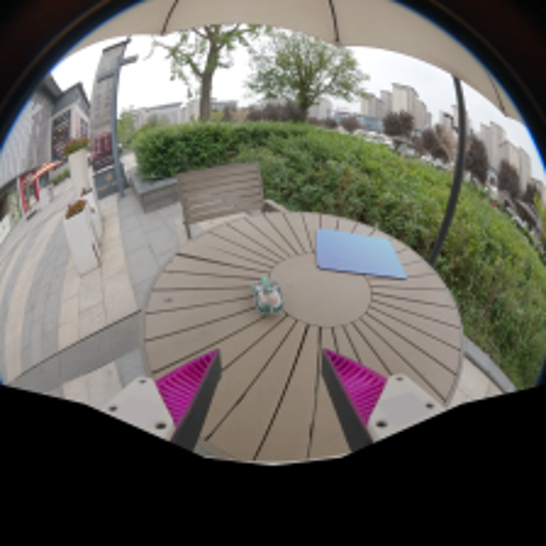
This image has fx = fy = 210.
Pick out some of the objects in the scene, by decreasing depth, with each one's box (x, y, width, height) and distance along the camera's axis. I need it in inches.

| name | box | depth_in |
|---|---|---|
| brown wooden chair | [178, 163, 107, 76] | 44.0 |
| blue folder | [317, 229, 90, 49] | 22.9 |
| small teal figurine | [254, 278, 29, 36] | 16.2 |

